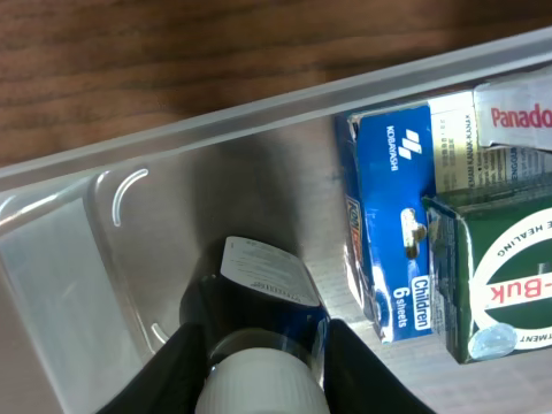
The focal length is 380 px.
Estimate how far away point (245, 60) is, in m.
0.16
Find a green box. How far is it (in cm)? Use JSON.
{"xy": [523, 236], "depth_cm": 12.3}
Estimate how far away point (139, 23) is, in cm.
15.6
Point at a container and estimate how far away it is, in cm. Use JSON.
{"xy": [43, 251], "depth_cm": 18.0}
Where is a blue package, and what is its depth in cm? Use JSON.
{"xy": [383, 138], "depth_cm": 13.8}
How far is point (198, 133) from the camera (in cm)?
16.8
